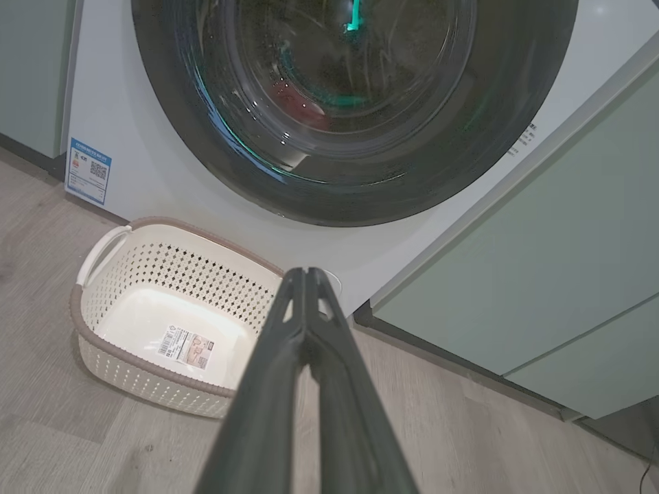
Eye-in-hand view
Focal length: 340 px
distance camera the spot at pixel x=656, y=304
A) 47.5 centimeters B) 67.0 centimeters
B
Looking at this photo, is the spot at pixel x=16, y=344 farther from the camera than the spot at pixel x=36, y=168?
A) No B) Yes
A
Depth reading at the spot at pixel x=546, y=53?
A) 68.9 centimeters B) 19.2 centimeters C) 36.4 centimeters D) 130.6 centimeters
C
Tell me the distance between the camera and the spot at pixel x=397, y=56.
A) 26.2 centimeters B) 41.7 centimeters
B
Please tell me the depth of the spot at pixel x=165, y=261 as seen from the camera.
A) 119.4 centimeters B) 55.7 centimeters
B
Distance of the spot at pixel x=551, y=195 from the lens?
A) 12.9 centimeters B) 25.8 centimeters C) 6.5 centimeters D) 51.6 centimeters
D
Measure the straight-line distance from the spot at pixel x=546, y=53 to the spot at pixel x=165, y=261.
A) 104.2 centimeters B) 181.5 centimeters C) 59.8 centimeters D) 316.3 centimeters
C
